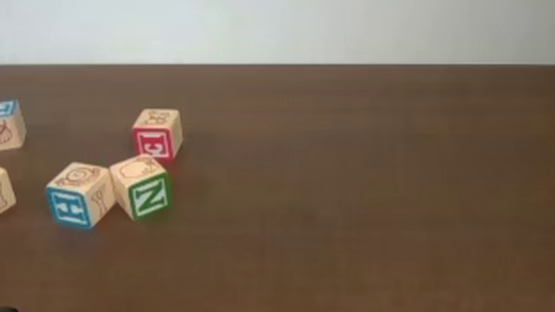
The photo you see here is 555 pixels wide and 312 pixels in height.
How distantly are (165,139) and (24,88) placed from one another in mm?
229

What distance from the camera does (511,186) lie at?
0.43m

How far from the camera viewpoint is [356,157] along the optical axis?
466mm

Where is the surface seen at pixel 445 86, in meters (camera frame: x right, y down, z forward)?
(0.170, -0.071, 0.576)

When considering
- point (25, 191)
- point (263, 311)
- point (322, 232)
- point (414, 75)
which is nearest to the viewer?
point (263, 311)

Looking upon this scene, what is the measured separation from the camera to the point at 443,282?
34.6 cm

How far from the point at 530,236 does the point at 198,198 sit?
23.0 cm

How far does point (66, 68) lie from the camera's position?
0.64 metres

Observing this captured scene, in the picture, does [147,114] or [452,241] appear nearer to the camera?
[452,241]

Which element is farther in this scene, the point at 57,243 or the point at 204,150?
the point at 204,150

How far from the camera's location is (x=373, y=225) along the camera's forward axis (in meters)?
0.39

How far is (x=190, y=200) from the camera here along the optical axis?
0.42 m

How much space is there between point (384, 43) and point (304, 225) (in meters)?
0.29

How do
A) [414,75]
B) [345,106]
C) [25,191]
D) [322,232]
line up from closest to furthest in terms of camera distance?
[322,232] < [25,191] < [345,106] < [414,75]

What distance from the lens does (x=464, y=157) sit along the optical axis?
46.1 centimetres

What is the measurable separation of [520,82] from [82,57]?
1.529ft

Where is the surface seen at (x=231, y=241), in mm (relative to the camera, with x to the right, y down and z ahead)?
(-30, 56, 385)

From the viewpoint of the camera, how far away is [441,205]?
0.41 meters

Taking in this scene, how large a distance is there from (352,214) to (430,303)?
0.09 meters

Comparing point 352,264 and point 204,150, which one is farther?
point 204,150

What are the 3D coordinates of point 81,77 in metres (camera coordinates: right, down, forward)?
(-0.207, -0.084, 0.617)

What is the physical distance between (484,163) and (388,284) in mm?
164

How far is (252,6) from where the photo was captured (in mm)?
595
